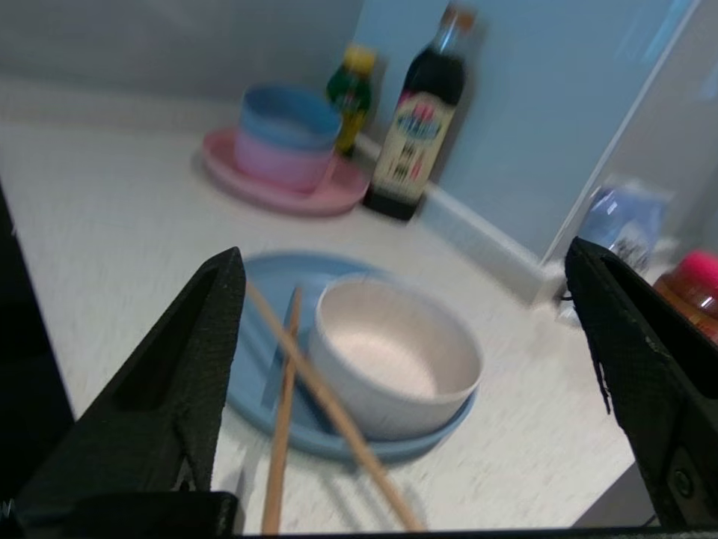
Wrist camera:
shallower of the small green bottle located at (352, 90) and the dark sauce bottle located at (419, 120): The dark sauce bottle
camera range to pixel (126, 42): 58.5 centimetres
distance camera to the white bowl located at (393, 355): 36.9 centimetres
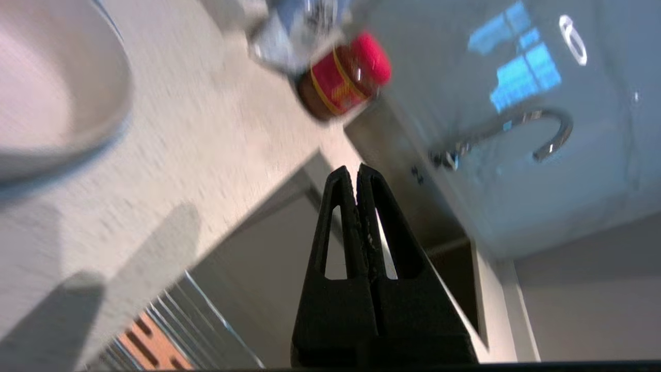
shallower of pixel (89, 103) and pixel (347, 61): Pixel (89, 103)
camera range to pixel (139, 87): 28.6 centimetres
distance camera to pixel (131, 45): 30.2 centimetres
